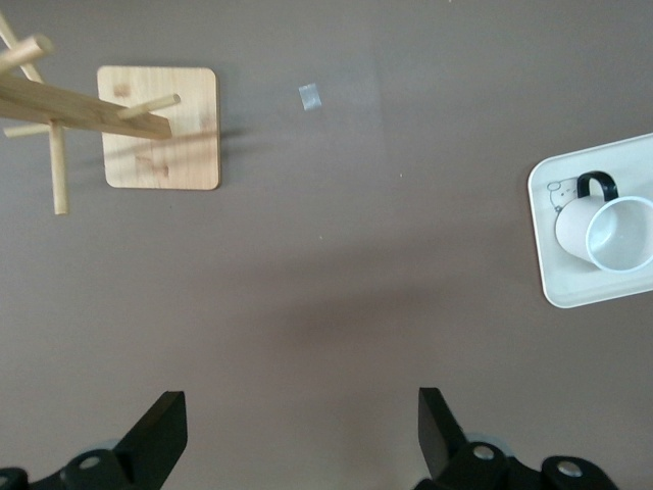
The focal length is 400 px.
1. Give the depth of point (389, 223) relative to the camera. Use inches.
22.0 in
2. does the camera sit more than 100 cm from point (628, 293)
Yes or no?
no
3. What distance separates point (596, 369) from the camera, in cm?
59.3 cm
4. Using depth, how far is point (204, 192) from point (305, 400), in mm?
349 mm
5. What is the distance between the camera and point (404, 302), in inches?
22.8 in
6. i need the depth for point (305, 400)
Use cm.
61.3 cm
